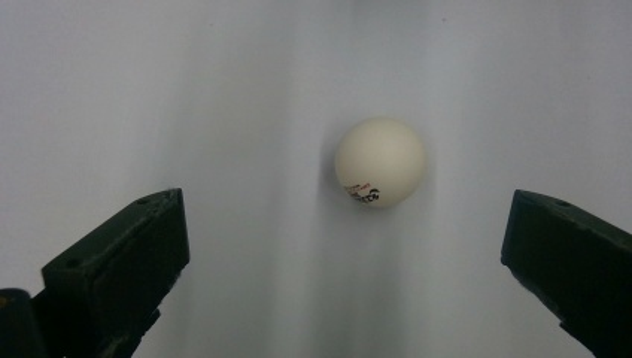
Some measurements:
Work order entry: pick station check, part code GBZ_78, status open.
Find the distance between the ball at (379,161) and the camera. [m] A rough figure will do. Depth: 0.13 meters.
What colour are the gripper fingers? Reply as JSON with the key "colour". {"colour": "black"}
What is the distance between the camera and the surface at (355,73) in m? A rough figure will do. Close to 0.18 meters.
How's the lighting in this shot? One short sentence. The lighting is rather dim and soft, with faint shadows on the surface.
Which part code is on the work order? GBZ_78
In three-dimensional space, how far apart are the surface at (18,300) and the ball at (379,161) in m? A rough figure will do. About 0.11 meters.
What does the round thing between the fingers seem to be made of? Smooth plastic, by the look of it
Can you tell how far the surface at (455,137) is from the camera in m? A rough figure will do. It's roughly 0.16 meters from the lens.
